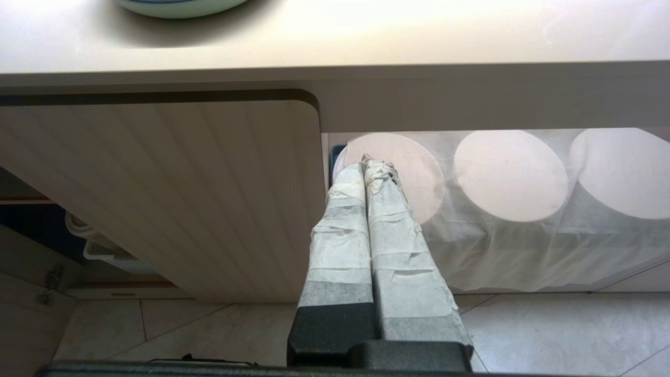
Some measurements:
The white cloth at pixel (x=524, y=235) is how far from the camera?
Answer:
27.0 in
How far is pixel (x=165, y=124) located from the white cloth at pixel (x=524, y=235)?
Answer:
26.6 in
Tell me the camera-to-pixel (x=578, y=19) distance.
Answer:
12.4 in
